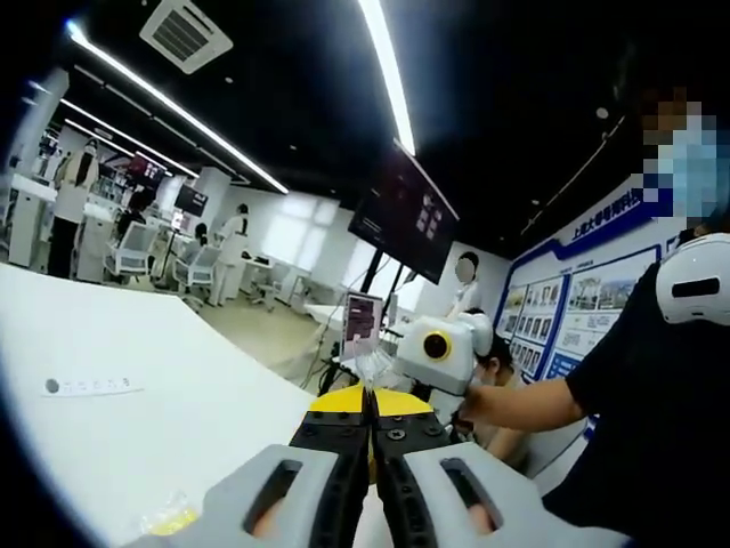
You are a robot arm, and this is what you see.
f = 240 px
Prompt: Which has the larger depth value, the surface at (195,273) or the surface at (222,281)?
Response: the surface at (222,281)

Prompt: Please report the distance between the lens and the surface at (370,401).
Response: 0.3 ft

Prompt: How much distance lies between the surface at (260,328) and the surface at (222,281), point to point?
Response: 3.0 ft

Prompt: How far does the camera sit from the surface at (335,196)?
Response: 16.9 ft

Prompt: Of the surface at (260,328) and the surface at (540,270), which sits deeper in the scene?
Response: the surface at (260,328)

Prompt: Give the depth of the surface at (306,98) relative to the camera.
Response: 7.2 ft

